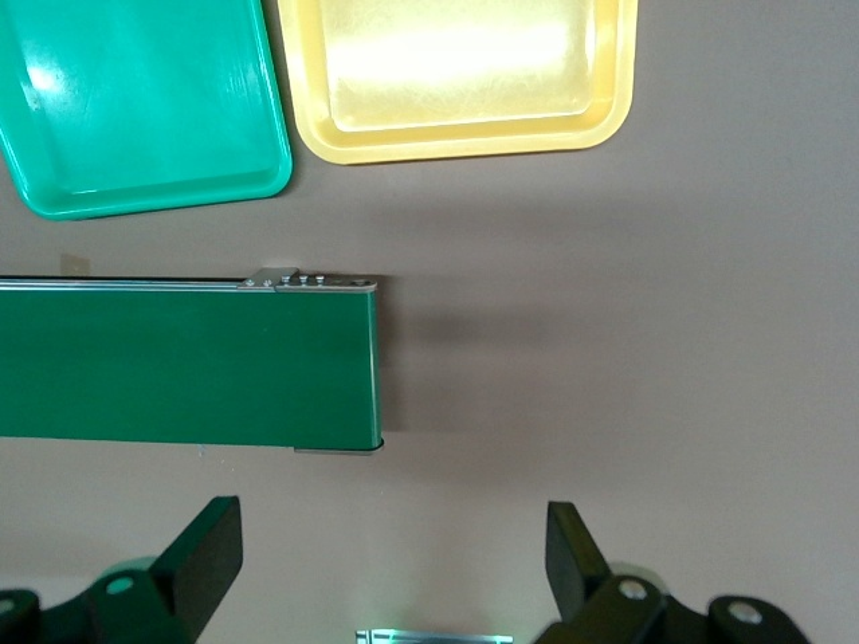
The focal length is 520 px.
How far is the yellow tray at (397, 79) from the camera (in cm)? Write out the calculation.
True size ~ 26.5 cm
Edge pixels: (290, 81), (631, 81)
Size in pixels = 631 - 290 = 341 px
Distance from the camera = focal length * true size / size in pixels = 520 * 26.5 / 341 = 40.4 cm
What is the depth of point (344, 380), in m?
0.453
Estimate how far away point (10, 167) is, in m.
0.450
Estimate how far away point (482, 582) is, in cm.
61.2
